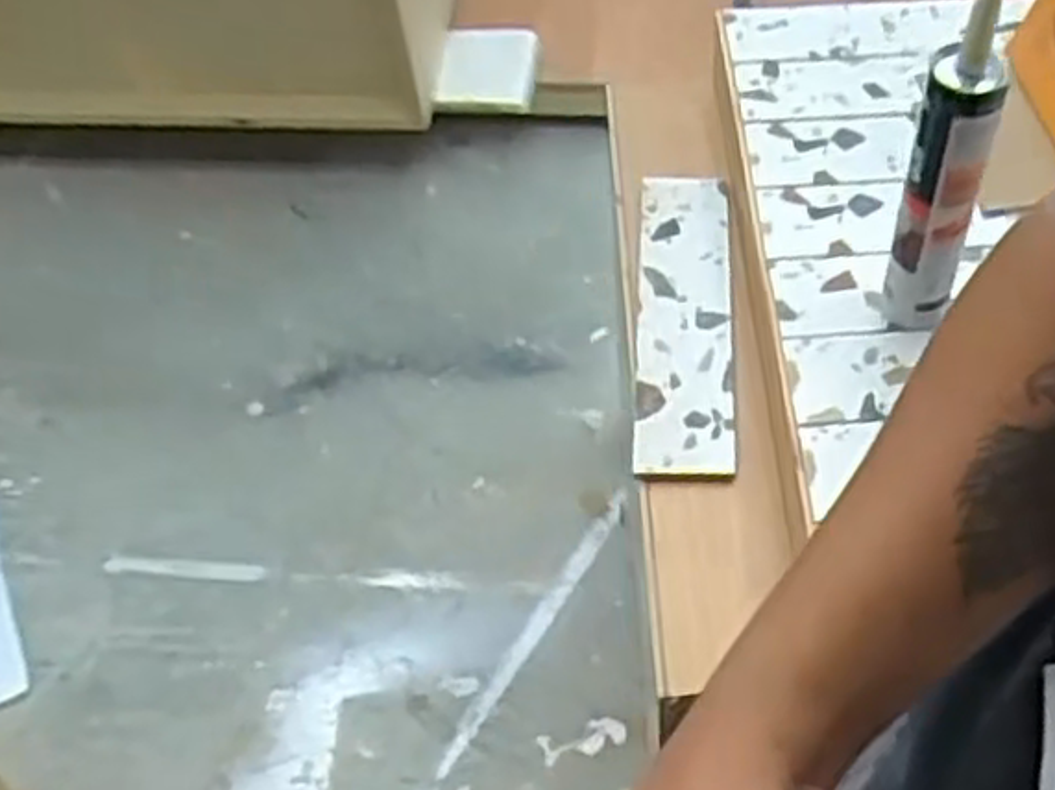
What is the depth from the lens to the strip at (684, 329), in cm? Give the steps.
Edges: (684, 178), (684, 479)
Actual size parallel to the image plane ≈ 23.6 cm
Size in the image = 479 − 178 = 301 px
Focal length ≈ 1260 px
Depth = focal length × actual size ÷ size in the image = 1260 × 23.6 ÷ 301 = 98.8 cm
